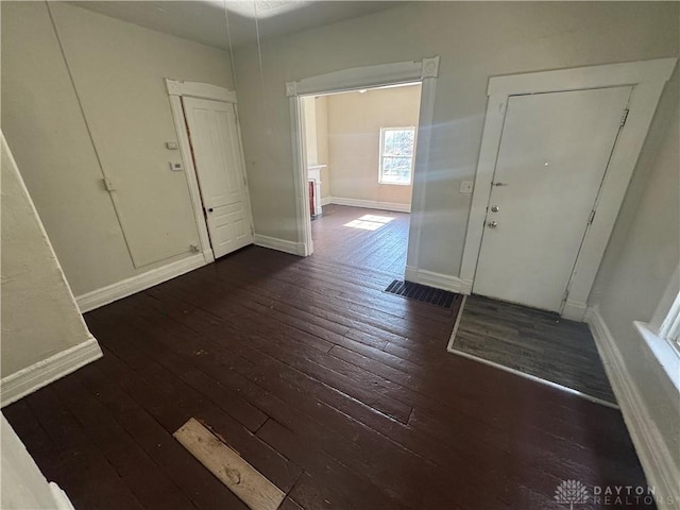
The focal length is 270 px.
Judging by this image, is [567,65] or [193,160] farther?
[193,160]

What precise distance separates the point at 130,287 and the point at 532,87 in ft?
14.2

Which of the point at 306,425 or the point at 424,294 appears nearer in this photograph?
the point at 306,425

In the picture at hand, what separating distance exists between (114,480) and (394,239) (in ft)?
13.9

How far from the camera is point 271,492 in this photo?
1316 millimetres

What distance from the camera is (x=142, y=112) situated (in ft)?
9.45

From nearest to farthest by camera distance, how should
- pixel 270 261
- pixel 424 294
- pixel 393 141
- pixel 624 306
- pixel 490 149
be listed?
pixel 624 306 < pixel 490 149 < pixel 424 294 < pixel 270 261 < pixel 393 141

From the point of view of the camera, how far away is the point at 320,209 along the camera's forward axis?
6.62m

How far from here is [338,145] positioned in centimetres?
730

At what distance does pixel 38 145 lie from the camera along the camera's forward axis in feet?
7.45

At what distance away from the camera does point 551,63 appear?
209cm

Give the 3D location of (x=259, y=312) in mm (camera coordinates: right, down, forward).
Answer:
(-803, 579, 2703)

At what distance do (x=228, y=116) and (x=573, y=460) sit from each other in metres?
4.67

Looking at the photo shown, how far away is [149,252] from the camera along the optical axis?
316 cm

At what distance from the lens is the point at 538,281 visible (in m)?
2.61

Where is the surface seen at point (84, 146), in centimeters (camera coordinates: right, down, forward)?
(-239, -102, 253)

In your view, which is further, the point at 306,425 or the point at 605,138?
the point at 605,138

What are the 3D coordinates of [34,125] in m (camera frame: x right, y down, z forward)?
(-2.52, -1.07, 2.23)

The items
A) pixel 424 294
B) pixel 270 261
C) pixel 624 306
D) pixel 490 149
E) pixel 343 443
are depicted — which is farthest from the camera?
pixel 270 261

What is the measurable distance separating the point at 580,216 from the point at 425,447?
7.43ft

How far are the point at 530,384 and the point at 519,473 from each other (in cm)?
68

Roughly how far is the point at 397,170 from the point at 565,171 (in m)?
4.85

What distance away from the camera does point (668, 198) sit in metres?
1.77
